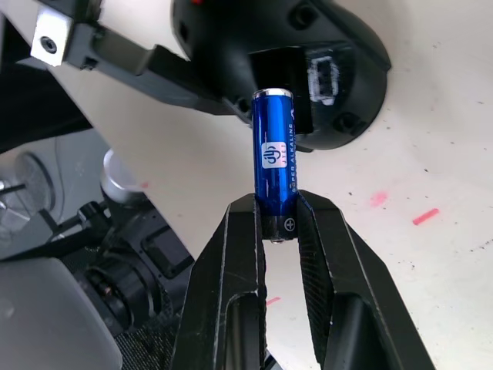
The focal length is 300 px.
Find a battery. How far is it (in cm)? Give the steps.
Position in the image: (273, 113)
Edge pixels: (271, 88), (278, 241)
Size in the image = √((278 − 271)² + (241 − 88)²) = 153 px
True size ≈ 5.1 cm
Distance = focal length × true size / size in the image = 300 × 5.1 / 153 = 10.0 cm
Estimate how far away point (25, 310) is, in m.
0.224
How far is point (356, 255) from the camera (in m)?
0.066
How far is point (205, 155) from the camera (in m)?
0.173
